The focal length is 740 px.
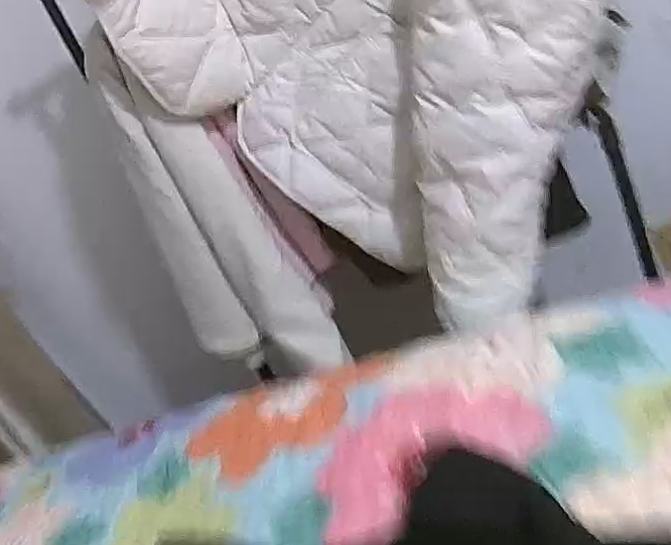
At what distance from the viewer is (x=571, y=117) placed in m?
0.599

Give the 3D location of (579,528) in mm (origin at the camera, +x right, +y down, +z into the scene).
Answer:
(110, 113, 311)

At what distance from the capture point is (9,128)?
48.22 inches

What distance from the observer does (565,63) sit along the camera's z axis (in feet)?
1.830

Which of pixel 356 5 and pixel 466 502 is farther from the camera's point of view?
pixel 356 5

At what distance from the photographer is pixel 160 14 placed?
667 mm

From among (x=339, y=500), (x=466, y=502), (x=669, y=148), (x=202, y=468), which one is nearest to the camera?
(x=466, y=502)

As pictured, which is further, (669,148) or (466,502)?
(669,148)

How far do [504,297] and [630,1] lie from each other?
51.9cm

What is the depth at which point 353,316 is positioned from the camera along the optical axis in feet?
2.778

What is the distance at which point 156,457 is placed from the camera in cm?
60.6

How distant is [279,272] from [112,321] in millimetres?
699

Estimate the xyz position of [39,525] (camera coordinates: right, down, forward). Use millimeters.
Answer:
(-268, 209, 606)

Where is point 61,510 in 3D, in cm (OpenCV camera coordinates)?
(-24.6, 19.6, 61.2)

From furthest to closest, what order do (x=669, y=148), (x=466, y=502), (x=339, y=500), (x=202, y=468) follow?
(x=669, y=148) > (x=202, y=468) > (x=339, y=500) > (x=466, y=502)

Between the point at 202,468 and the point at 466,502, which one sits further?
the point at 202,468

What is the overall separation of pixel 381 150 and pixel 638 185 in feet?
1.673

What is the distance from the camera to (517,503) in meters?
0.334

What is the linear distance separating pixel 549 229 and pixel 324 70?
27.0 centimetres

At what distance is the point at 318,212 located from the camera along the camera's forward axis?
2.411 ft

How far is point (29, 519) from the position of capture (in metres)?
0.625

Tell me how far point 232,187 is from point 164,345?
70.2 cm

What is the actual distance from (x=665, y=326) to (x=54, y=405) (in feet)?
3.785
